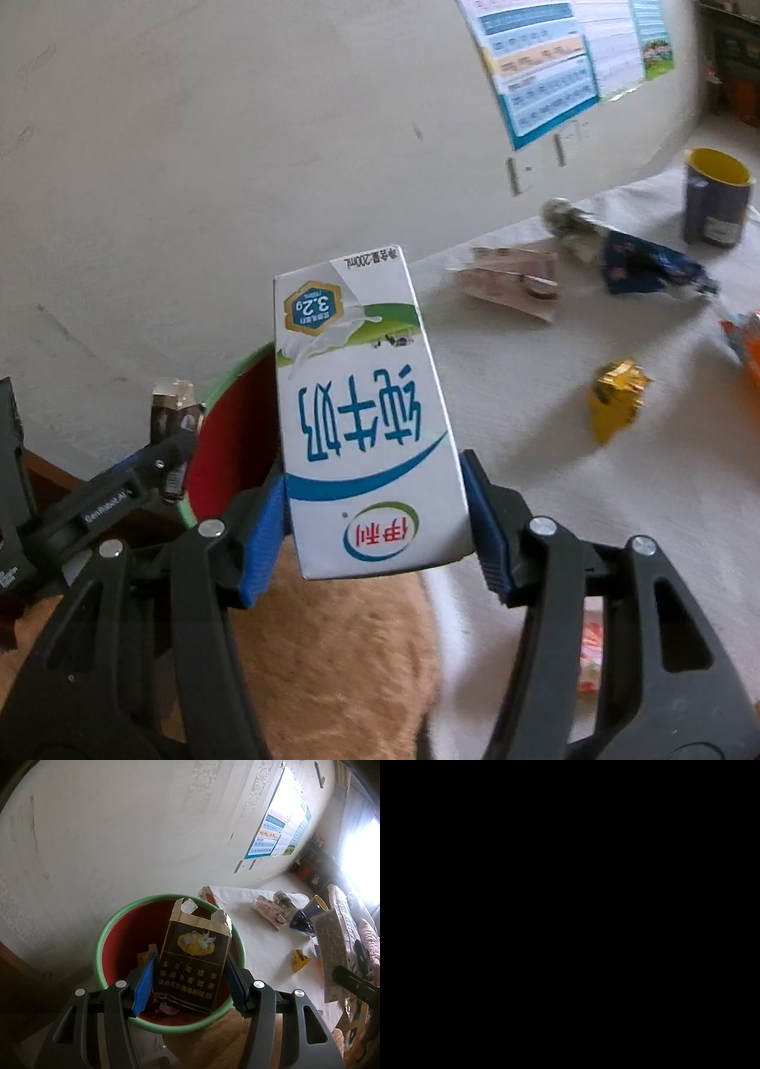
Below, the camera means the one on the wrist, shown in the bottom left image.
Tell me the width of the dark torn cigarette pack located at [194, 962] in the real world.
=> 4.7 centimetres
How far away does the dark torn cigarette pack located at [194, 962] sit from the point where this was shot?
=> 10.1 centimetres
